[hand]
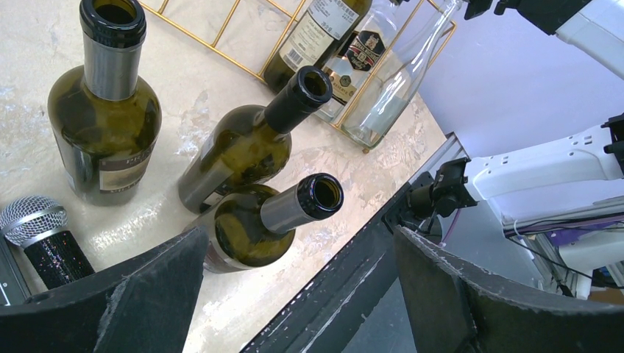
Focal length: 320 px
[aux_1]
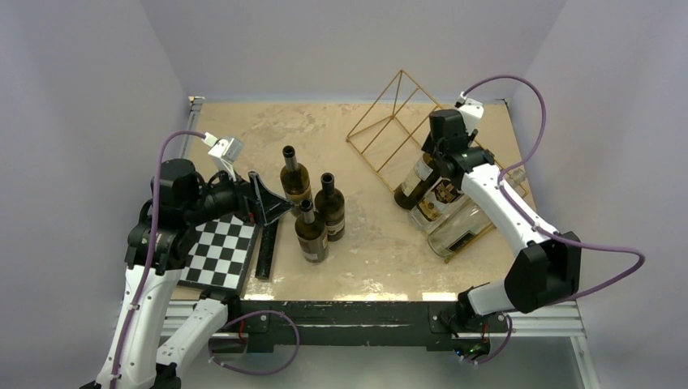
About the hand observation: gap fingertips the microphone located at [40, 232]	0.304 m.
